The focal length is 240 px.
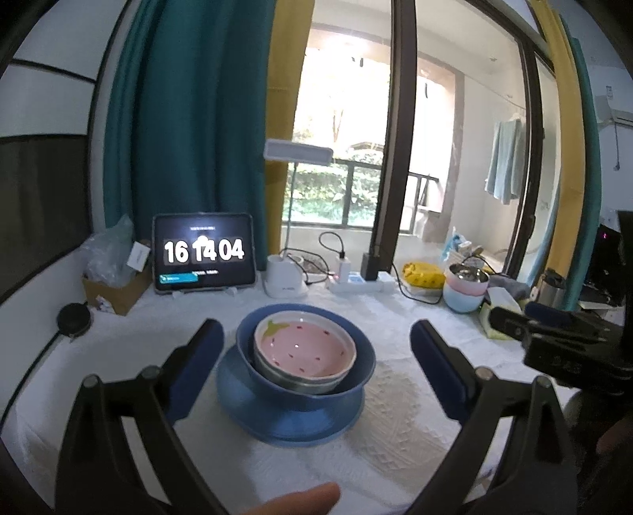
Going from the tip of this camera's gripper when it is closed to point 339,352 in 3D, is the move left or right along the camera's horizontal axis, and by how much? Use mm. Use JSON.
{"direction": "right", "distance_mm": 32}

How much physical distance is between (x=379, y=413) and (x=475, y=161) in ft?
8.765

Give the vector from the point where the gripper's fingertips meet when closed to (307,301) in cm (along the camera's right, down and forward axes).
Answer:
(-1.6, 7.0, 42.3)

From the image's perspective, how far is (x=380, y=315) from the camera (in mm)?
524

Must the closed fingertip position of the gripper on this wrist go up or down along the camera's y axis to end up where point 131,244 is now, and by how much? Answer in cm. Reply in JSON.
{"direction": "up", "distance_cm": 6.0}

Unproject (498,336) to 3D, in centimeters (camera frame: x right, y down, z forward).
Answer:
(42.3, 18.7, 41.8)

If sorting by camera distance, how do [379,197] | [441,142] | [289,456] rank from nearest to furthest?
1. [289,456]
2. [379,197]
3. [441,142]

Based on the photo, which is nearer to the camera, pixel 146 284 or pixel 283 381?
pixel 283 381

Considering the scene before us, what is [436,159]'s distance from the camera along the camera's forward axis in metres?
2.091

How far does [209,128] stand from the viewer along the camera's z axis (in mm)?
475

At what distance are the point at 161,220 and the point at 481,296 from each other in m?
0.787

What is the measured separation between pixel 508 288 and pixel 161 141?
3.312 feet

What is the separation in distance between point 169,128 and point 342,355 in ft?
1.922

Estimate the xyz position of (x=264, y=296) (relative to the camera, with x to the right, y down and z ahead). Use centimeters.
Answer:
(-11.4, 9.3, 54.5)

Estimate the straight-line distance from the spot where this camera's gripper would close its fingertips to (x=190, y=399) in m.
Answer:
0.077

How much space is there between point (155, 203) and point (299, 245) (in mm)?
1637

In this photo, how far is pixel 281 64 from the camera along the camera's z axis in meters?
0.431

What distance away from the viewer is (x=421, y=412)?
0.902 ft

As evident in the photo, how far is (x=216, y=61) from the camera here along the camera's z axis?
394 millimetres

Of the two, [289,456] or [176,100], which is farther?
[176,100]

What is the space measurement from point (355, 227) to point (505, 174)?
57.08 inches

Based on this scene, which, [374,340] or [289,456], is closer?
[289,456]

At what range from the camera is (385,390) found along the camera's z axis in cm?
32.0

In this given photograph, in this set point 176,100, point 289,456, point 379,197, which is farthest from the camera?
point 379,197

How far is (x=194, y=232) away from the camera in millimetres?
514

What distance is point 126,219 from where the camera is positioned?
1.310ft

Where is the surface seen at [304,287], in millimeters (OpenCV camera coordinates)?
(-26, 77, 597)
